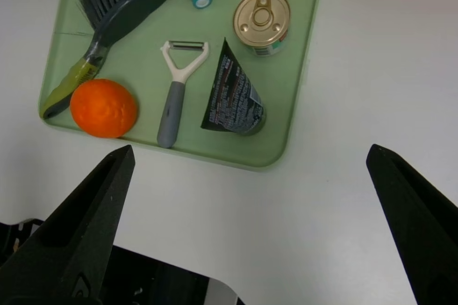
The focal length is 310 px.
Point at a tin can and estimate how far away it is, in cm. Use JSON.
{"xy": [261, 15], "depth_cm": 33.8}
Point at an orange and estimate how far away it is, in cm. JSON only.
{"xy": [103, 109], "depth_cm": 35.4}
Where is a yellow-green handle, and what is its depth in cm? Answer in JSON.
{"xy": [82, 71], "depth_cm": 41.5}
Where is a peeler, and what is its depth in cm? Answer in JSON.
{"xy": [180, 74], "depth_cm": 39.5}
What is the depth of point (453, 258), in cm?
7.5
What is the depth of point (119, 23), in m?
0.400
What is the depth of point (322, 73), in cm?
35.9
